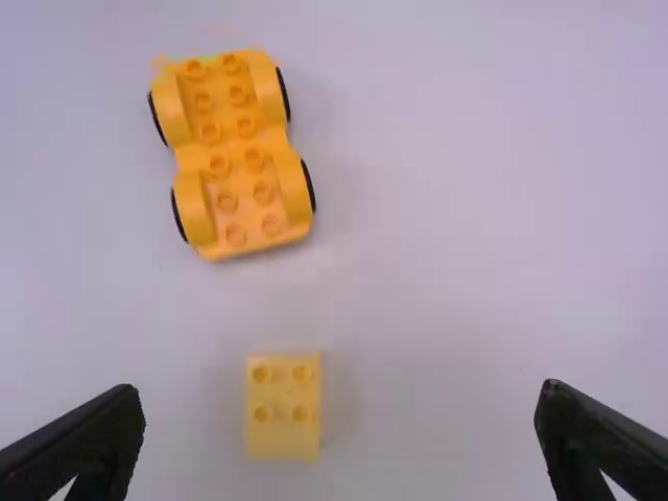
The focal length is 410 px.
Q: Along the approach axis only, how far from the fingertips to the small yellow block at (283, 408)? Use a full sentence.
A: For the fingertips to be even with the small yellow block at (283, 408), the arm must advance 2.0 inches.
